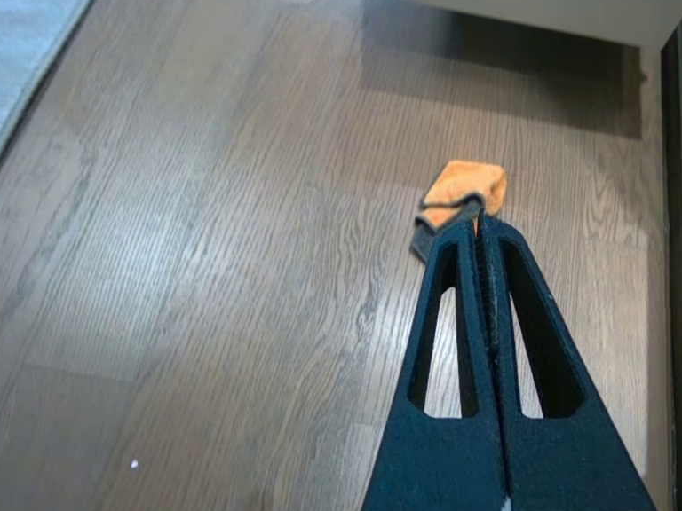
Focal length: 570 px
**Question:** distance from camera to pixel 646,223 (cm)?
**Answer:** 75.2

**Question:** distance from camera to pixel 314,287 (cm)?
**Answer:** 72.9

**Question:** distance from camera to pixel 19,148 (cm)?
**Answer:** 83.1

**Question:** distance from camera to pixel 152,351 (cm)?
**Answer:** 70.5

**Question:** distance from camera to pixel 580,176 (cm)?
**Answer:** 78.7

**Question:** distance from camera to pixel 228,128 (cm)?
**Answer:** 83.6

